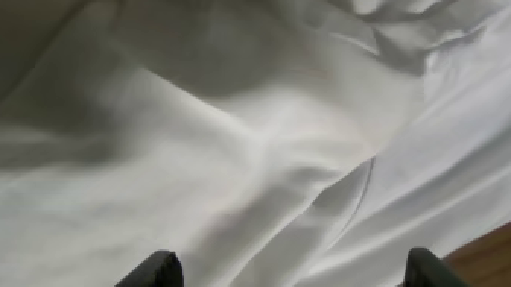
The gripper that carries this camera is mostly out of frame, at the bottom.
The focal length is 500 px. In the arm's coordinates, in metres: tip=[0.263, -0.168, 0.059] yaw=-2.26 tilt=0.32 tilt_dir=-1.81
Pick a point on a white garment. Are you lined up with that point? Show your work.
White garment: at (137, 20)
Going straight down, the gripper lands at: (219, 141)
Gap right in the picture ~ -0.022 m
Gap up in the picture ~ 0.039 m
Picture right, in the arm's axes = (cos(yaw), sin(yaw)) = (cos(-2.26), sin(-2.26)) = (-0.636, -0.772)
Picture up, in the arm's axes = (-sin(yaw), cos(yaw)) = (0.772, -0.636)
Move = gap right * picture right + gap up * picture up = -0.022 * (-0.636, -0.772) + 0.039 * (0.772, -0.636) = (0.044, -0.008) m
New position = tip + move = (0.263, -0.168) + (0.044, -0.008) = (0.307, -0.176) m
Distance to move = sqrt(0.044**2 + (-0.008)**2) = 0.045 m
Lined up (within 0.02 m)? 0.045 >= 0.02, so no
